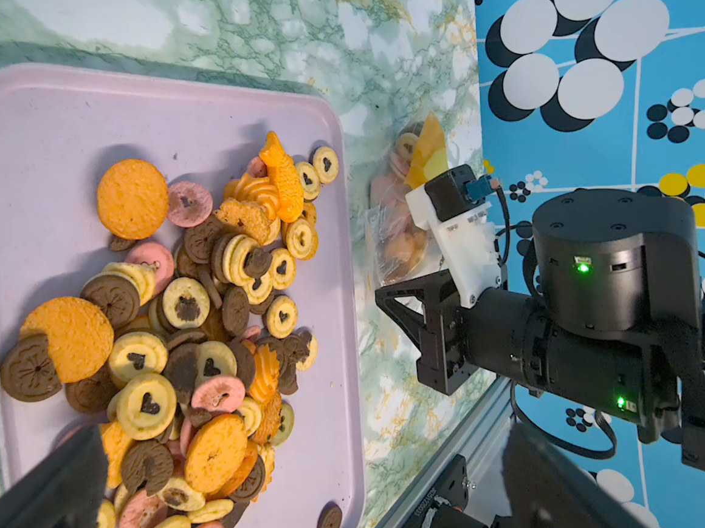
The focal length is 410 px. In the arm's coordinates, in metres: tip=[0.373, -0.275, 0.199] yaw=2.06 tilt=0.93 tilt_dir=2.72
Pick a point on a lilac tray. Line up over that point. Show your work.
Lilac tray: at (52, 121)
Going straight down, the gripper lands at: (59, 332)
Gap right in the image ~ -0.003 m
Gap up in the image ~ 0.103 m
Image right, in the arm's axes = (cos(yaw), sin(yaw)) = (cos(2.06), sin(2.06)) = (-0.470, 0.883)
Image up, in the arm's axes = (-sin(yaw), cos(yaw)) = (-0.883, -0.470)
Move = gap right * image right + gap up * image up = -0.003 * (-0.470, 0.883) + 0.103 * (-0.883, -0.470) = (-0.090, -0.051) m
Goal = tip + move = (0.373, -0.275) + (-0.090, -0.051) = (0.283, -0.326) m
Length of the move = sqrt((-0.090)**2 + (-0.051)**2) = 0.103 m
Lined up to begin with (within 0.02 m)? 0.103 >= 0.02, so no
